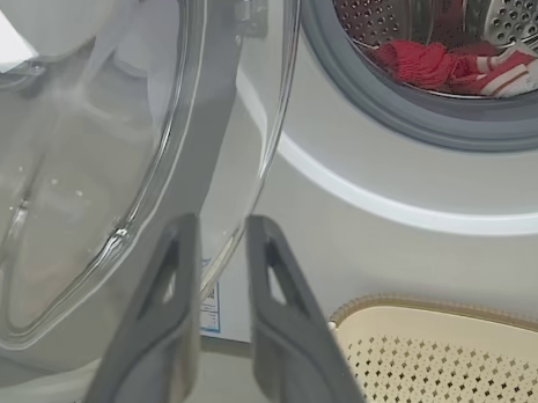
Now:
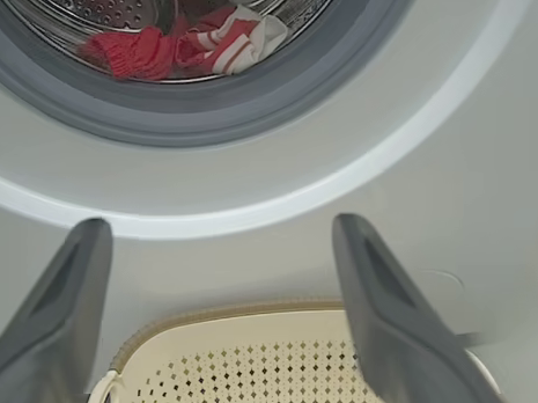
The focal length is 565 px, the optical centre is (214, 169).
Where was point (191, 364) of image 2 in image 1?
[389, 345]
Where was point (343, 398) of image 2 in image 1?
out of view
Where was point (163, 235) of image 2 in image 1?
[403, 221]
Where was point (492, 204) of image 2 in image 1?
out of view
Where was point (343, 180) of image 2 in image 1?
out of view
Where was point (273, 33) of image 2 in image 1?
out of view
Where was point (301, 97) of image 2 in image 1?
out of view
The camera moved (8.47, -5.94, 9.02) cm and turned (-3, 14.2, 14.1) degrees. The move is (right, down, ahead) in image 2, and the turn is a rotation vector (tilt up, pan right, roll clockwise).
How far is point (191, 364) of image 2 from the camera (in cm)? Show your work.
Match in image 1: (389, 345)
Lens distortion: small
Corrected for the turn = (389, 345) rotated by (3, -14.2, -14.1) degrees = (275, 277)
Disparity in y = 277 - 364 = -87 px
Pixels from centre = 277 - 169 = 108 px
Depth = (focal length * move down - pixels from centre * move ahead) / disparity = (565 * (-5.94) - 108 * 9.02) / (-87) = (-3356.1 - 974.16) / (-87) = -4330.26 / (-87) = 49.8 cm
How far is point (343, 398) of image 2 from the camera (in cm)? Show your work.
Match in image 1: out of view, so can't triangulate
Depth: about 52.6 cm
